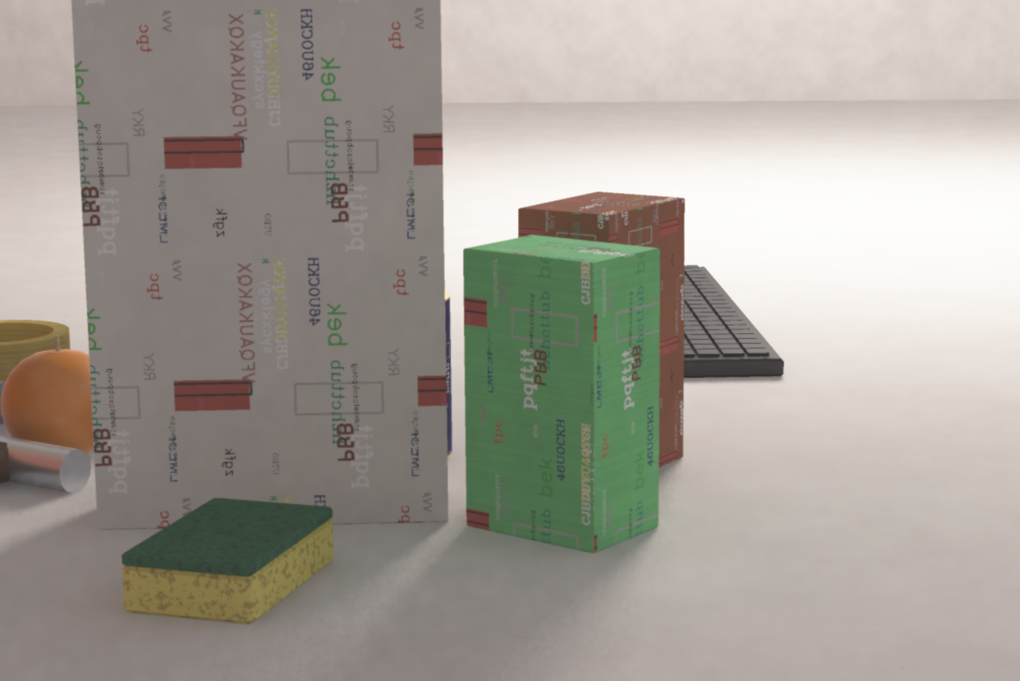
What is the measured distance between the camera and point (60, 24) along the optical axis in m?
3.991

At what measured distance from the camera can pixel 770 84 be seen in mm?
3982

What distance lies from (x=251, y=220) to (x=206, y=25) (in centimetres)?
11.0

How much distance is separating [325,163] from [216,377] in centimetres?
13.6

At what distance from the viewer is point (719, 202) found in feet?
8.344

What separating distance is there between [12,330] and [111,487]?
412 millimetres

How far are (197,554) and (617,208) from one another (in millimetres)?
362

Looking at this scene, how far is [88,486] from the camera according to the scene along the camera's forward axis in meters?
1.269

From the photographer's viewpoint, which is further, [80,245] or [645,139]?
[645,139]

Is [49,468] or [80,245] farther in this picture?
[80,245]

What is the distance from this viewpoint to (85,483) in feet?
4.145

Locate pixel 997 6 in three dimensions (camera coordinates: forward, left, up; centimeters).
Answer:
(394.2, -93.2, 63.8)

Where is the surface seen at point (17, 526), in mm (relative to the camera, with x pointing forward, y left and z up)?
(1186, 283, -107)

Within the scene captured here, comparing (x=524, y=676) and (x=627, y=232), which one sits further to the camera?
(x=627, y=232)

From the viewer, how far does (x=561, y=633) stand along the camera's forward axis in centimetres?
99.9

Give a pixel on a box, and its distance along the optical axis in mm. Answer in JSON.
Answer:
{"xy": [562, 390], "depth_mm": 1120}

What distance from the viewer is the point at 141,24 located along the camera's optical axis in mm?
1123

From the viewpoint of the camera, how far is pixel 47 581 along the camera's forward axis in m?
1.085
